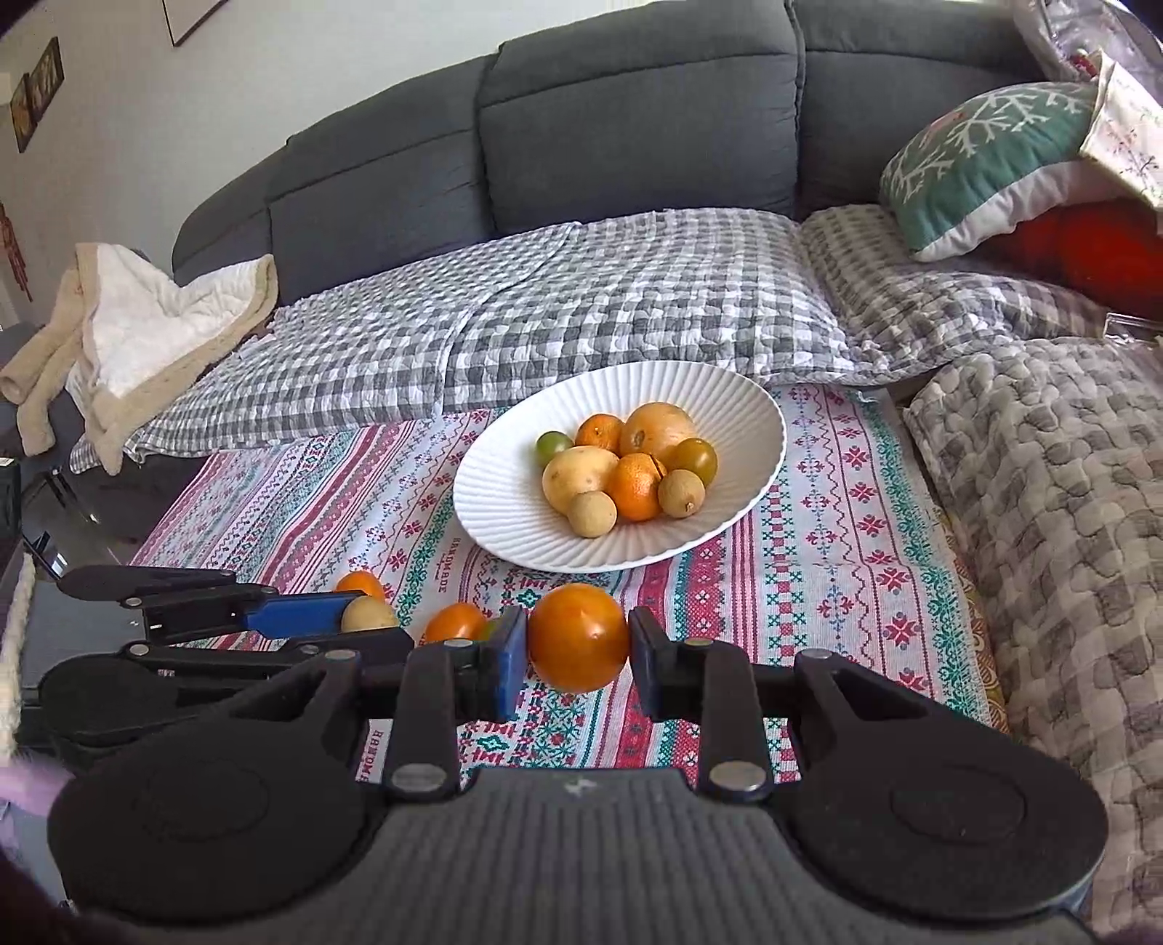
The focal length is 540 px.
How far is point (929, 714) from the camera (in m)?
0.06
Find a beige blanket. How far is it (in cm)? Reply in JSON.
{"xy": [135, 336], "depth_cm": 96.3}
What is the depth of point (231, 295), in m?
1.07
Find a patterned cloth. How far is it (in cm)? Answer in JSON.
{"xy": [1039, 441], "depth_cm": 21.2}
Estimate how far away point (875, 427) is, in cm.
33.6
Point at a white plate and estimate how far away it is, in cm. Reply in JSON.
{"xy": [502, 509], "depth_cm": 33.8}
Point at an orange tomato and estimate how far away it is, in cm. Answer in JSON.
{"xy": [579, 634], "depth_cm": 13.1}
